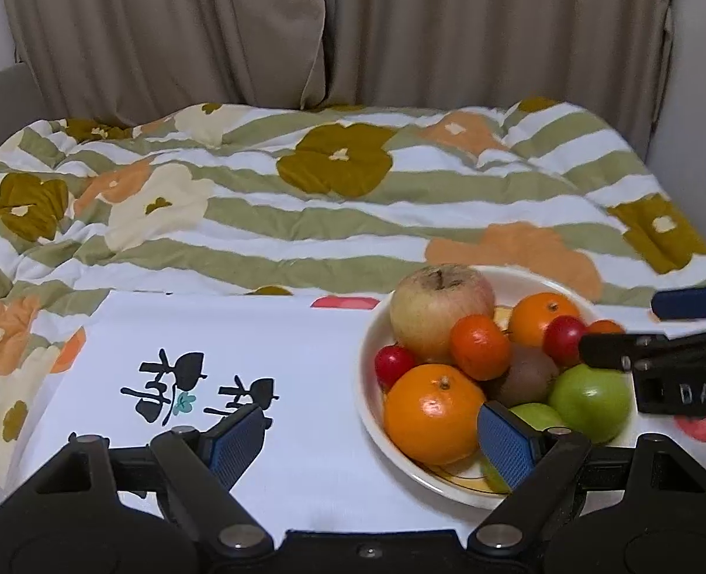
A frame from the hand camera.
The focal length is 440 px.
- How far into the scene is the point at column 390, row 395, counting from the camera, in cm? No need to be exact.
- 24 centimeters or so.
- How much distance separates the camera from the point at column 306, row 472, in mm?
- Somewhere near 257 millimeters.
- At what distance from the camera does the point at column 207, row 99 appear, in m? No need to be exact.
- It's about 1.22 meters away.
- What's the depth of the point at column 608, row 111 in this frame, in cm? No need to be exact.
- It's about 116 centimeters away.
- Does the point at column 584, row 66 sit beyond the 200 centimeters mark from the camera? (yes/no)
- No.
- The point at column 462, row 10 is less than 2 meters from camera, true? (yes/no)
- Yes.
